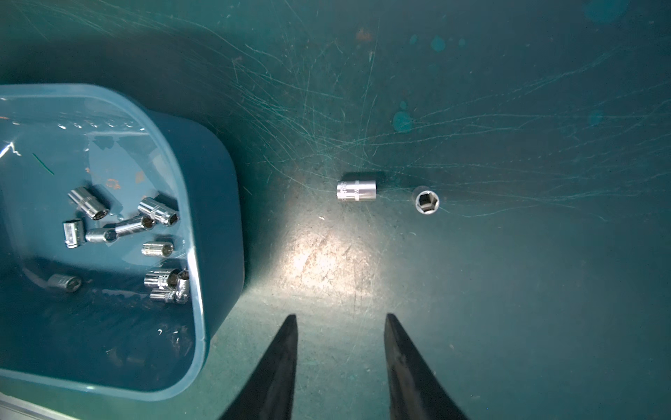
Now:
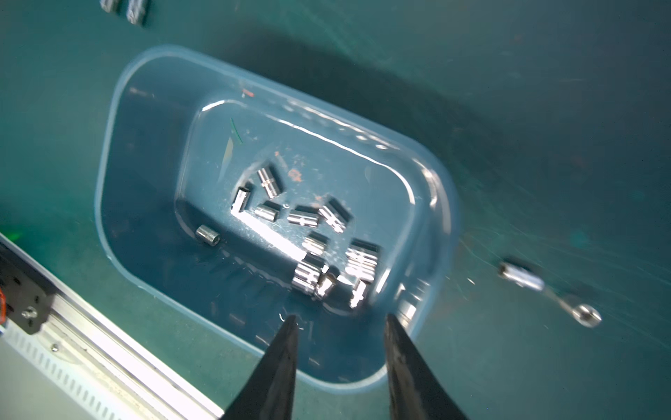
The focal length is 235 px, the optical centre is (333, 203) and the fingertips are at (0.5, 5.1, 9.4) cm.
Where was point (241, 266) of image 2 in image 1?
[108, 300]
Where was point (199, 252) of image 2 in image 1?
[70, 304]
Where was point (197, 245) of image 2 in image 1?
[62, 298]
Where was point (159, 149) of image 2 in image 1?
out of view
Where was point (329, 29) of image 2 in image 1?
[74, 14]
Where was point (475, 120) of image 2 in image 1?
[247, 42]
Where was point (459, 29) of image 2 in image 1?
out of view
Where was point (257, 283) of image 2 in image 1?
[130, 312]
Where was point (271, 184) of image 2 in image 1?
[87, 203]
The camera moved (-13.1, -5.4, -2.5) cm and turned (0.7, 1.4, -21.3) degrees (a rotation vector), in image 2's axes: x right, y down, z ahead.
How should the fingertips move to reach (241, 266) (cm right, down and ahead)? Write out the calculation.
Match in image 1: (108, 300)
Lens distortion: small
Corrected for the turn = (108, 300) rotated by (-0.7, -1.4, 21.3) degrees = (75, 214)
Shift in x = 75 - 241 = -166 px
Pixels from centre = 75 - 333 = -258 px
Depth = (focal length * move right - pixels from centre * move ahead) / shift = (235 * (-13.1) - (-258) * (-2.5)) / (-166) = (-3078.5 - 645) / (-166) = -3723.5 / (-166) = 22.4 cm
Right of the camera: about -8.8 cm
Down from the camera: about 5.5 cm
Offset = (right, down, depth) - fingertips = (-8.8, 5.5, 22.4) - (0.5, 5.1, 9.4) = (-9.3, 0.4, 13.0) cm
Between the fingers? no
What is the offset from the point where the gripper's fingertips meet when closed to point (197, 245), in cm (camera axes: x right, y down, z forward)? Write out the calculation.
Match in image 1: (62, 298)
Lens distortion: small
Corrected for the turn = (62, 298) rotated by (-0.7, -1.4, 21.3) degrees = (30, 195)
Shift in x = 30 - 197 = -167 px
Pixels from centre = 30 - 333 = -303 px
Depth = (focal length * move right - pixels from centre * move ahead) / shift = (235 * (-13.1) - (-303) * (-2.5)) / (-167) = (-3078.5 - 757.5) / (-167) = -3836 / (-167) = 23.0 cm
Right of the camera: about -13.4 cm
Down from the camera: about 3.8 cm
Offset = (right, down, depth) - fingertips = (-13.4, 3.8, 23.0) - (0.5, 5.1, 9.4) = (-13.9, -1.3, 13.6) cm
Between the fingers? no
